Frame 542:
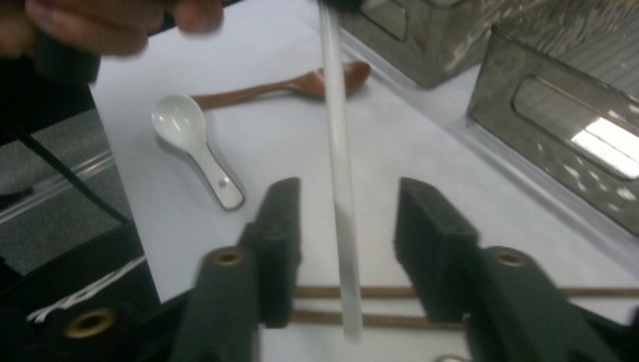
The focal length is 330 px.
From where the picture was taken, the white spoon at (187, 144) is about 27.6 centimeters away.
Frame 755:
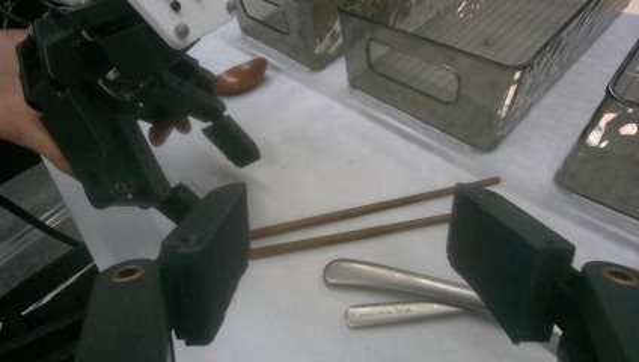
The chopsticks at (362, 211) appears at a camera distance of 23.5 centimeters.
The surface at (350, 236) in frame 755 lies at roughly 22.5 centimeters from the camera.
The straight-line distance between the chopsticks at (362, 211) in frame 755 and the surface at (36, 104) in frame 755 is 19.1 centimeters.
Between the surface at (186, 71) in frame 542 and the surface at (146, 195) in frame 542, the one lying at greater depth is the surface at (186, 71) in frame 542.
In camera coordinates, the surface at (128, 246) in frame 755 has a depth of 25.3 centimeters.
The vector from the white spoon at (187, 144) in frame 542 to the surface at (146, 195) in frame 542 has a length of 5.2 centimeters.
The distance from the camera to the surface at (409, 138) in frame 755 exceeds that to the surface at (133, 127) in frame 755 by 9.7 centimeters.
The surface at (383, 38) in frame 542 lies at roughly 30.3 centimeters from the camera.
